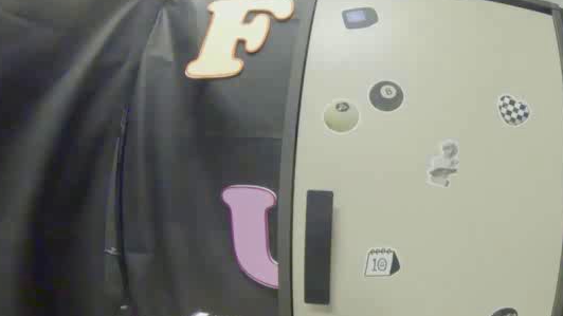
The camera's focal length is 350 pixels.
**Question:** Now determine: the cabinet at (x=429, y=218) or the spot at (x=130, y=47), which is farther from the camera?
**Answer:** The spot at (x=130, y=47) is deeper.

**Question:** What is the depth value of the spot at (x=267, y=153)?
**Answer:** That's 88.6cm.

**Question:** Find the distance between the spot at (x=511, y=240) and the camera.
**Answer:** It's roughly 32.8cm from the lens.

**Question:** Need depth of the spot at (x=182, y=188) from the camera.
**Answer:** Roughly 93.1cm from the viewpoint.

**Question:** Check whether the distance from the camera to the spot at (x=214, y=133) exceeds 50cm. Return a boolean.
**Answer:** true

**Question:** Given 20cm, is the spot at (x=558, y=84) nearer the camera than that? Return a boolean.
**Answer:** false

